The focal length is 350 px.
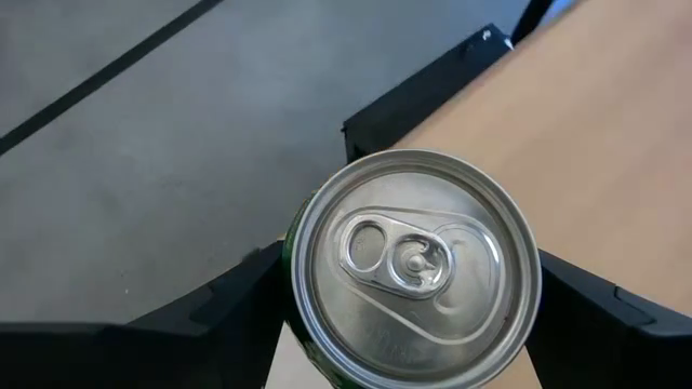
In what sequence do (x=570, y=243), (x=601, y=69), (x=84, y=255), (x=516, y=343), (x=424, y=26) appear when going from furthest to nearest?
(x=424, y=26), (x=84, y=255), (x=601, y=69), (x=570, y=243), (x=516, y=343)

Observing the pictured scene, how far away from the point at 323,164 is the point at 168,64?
0.768m

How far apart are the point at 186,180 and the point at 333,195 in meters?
1.289

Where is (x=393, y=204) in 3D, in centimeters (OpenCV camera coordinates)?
(1.1, 0.2, 8.8)

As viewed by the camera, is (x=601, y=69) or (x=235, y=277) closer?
(x=235, y=277)

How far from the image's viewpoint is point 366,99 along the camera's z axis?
4.236 feet

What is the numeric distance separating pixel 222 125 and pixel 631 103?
1259 millimetres

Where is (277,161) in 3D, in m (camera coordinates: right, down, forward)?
(-0.254, -0.129, 1.244)

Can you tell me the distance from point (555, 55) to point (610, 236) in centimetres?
13.2

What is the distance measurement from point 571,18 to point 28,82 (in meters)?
1.898

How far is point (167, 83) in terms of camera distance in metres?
1.354

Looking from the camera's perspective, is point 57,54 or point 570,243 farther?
point 57,54

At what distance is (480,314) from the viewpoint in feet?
0.255

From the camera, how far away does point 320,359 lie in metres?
0.076

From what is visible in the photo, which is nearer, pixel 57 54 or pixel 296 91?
pixel 296 91

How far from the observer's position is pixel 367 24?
1.377m

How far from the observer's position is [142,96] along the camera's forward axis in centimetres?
134.5

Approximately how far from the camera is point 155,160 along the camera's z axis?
4.163 ft

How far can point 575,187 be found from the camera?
0.230 m

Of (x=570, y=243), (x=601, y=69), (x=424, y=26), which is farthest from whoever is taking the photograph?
(x=424, y=26)

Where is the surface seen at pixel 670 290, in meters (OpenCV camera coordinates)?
(0.196, 0.056, 0.211)

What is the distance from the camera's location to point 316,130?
1268 millimetres

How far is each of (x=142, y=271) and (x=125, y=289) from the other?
7.3cm
